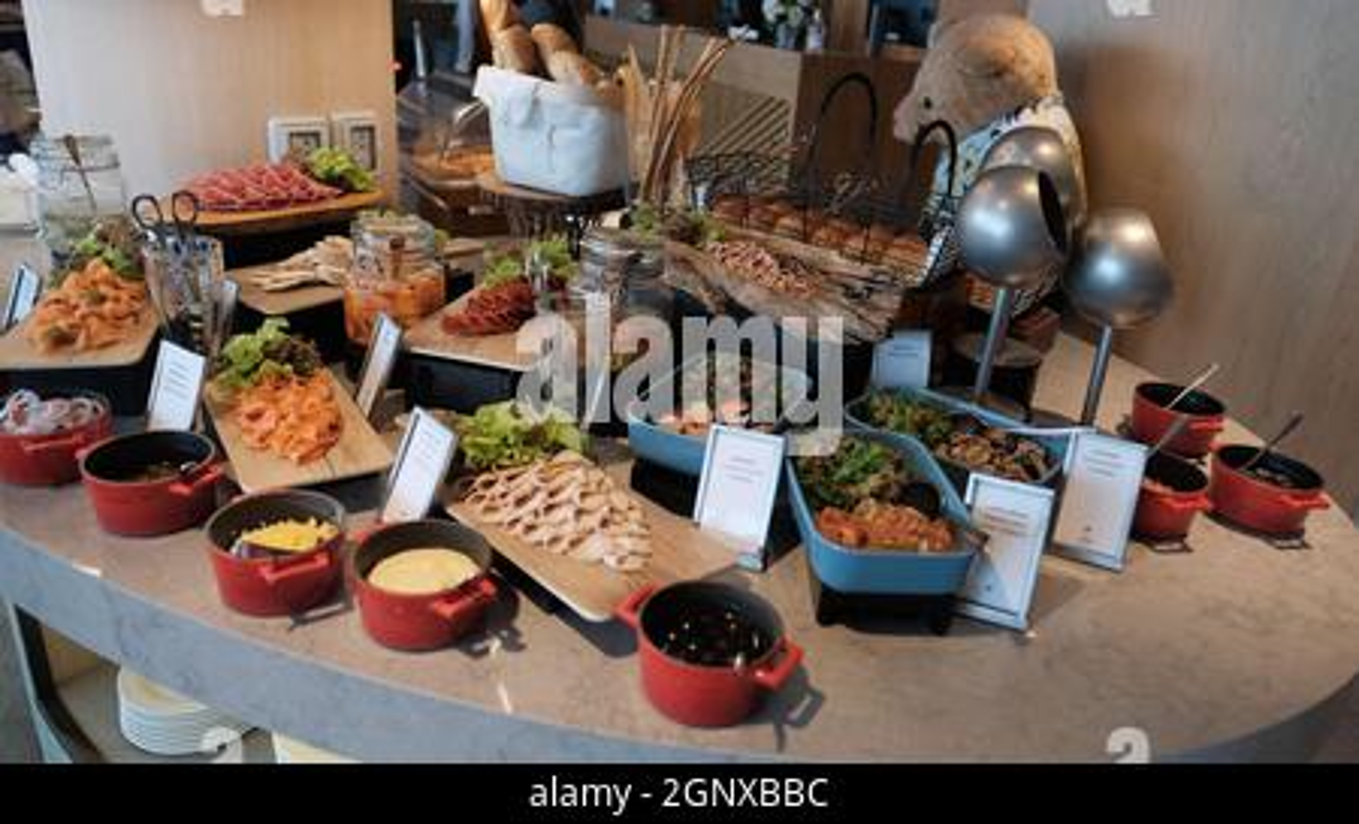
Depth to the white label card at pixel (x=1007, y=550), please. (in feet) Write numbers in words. Four feet.
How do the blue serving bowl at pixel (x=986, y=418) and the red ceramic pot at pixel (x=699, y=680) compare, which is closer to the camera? The red ceramic pot.
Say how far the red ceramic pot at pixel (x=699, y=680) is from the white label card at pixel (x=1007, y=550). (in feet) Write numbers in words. One foot.
